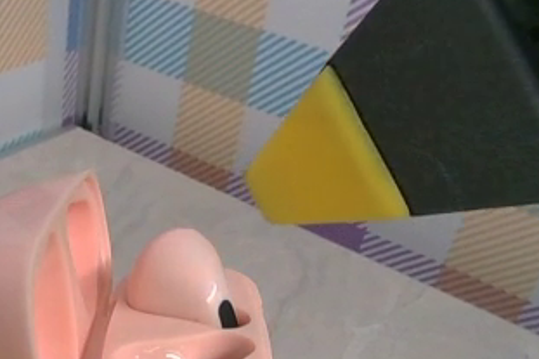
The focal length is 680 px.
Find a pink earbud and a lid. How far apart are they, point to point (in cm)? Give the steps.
Pink earbud: pixel (177, 278), depth ~ 8.8 cm
Lid: pixel (19, 278), depth ~ 7.3 cm
Gap across the image ~ 1.7 cm
Depth gap = 8.8 - 7.3 = 1.5 cm
Straight-line distance = sqrt(gap across the image**2 + depth gap**2) = sqrt(1.7**2 + 1.5**2) = 2.3 cm
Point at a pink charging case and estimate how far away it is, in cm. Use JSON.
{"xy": [35, 330], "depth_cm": 7.4}
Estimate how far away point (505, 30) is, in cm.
13.0
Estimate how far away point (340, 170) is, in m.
0.148
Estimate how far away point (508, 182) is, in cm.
13.2
